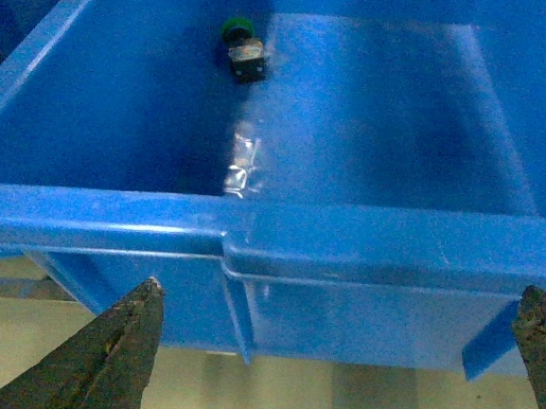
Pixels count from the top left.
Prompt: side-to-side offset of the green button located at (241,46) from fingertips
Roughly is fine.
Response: left by 0.08 meters

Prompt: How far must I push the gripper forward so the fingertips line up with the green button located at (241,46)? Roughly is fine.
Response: 0.41 meters

